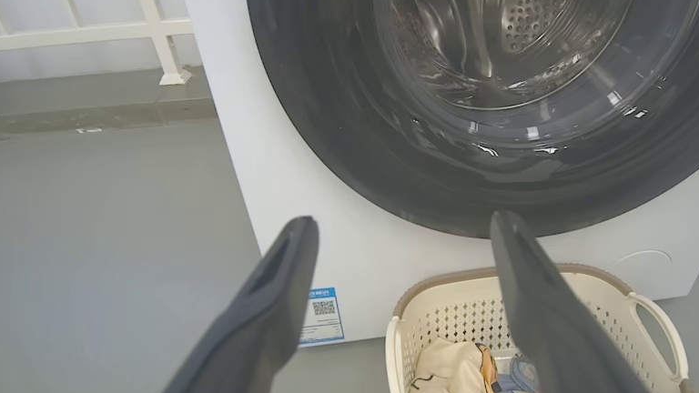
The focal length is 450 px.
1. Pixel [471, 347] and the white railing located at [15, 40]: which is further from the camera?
The white railing located at [15, 40]
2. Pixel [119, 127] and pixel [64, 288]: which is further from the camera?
Pixel [119, 127]
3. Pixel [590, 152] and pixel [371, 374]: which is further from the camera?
Pixel [371, 374]
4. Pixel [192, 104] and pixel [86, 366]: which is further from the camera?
Pixel [192, 104]
